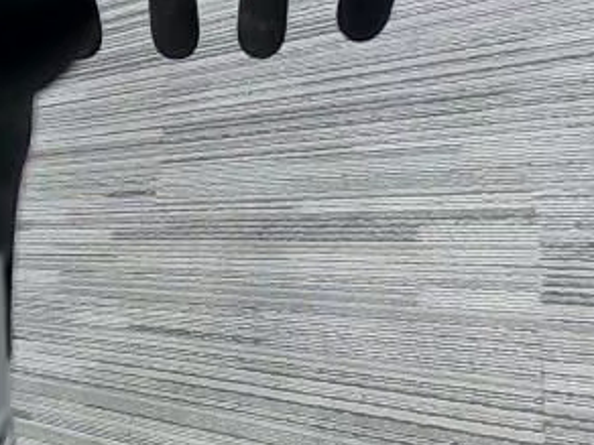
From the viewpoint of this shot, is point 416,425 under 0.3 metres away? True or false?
false
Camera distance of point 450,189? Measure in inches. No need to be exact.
approximately 26 inches
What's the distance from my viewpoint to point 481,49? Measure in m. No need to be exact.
approximately 0.65 metres
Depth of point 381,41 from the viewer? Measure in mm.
approximately 691 millimetres
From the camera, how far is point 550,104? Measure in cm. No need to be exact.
approximately 62 centimetres
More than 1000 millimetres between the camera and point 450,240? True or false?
false
